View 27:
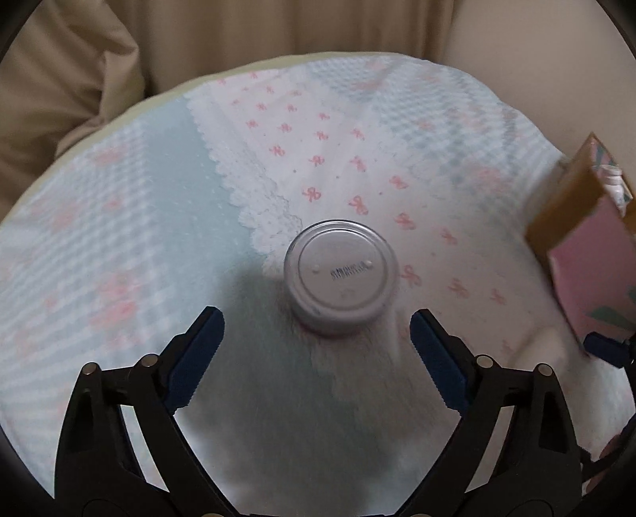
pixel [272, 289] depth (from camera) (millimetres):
134
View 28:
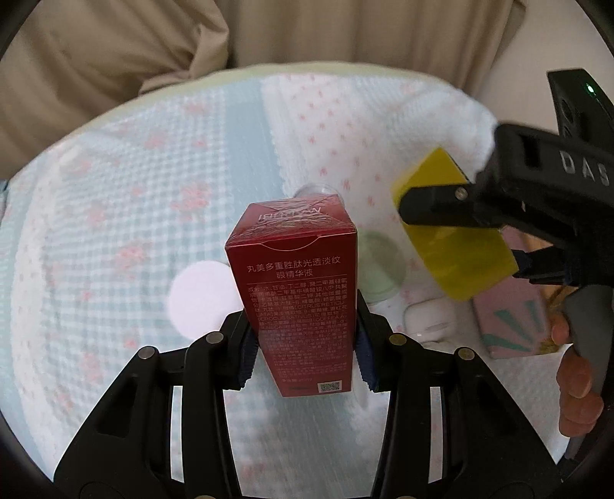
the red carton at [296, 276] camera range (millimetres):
74
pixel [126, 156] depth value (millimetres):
289
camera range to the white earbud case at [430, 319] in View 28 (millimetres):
210
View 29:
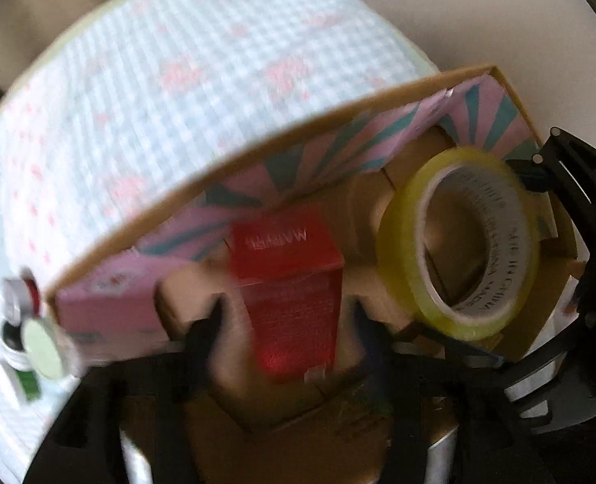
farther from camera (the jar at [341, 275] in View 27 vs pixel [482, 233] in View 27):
pixel [482, 233] in View 27
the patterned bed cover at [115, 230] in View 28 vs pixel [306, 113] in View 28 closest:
patterned bed cover at [115, 230] in View 28
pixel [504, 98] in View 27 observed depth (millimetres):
456
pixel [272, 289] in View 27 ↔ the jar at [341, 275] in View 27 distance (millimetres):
49
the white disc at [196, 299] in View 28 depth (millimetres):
168
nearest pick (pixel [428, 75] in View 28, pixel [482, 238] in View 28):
pixel [482, 238] in View 28
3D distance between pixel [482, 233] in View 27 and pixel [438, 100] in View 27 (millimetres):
241
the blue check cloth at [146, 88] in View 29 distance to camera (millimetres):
177
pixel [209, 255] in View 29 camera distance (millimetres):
173
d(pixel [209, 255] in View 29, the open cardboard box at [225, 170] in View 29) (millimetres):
100
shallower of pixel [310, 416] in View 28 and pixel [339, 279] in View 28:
pixel [339, 279] in View 28
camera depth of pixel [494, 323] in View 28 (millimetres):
190
